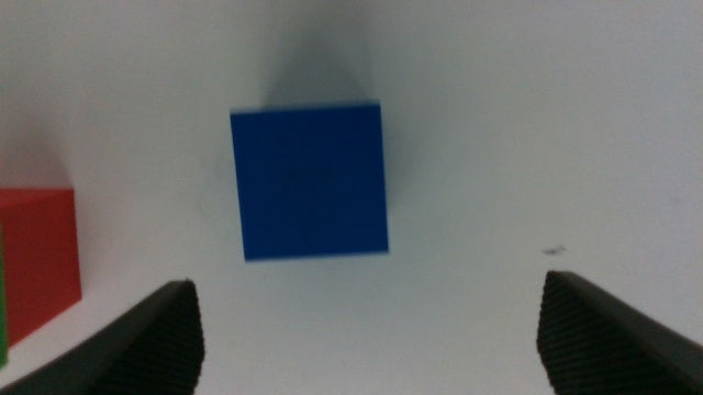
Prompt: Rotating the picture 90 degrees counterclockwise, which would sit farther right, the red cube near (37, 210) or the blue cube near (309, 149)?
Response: the red cube

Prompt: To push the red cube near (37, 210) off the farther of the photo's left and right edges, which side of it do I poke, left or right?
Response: left

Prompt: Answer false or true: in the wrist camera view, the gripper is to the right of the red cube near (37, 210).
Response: true

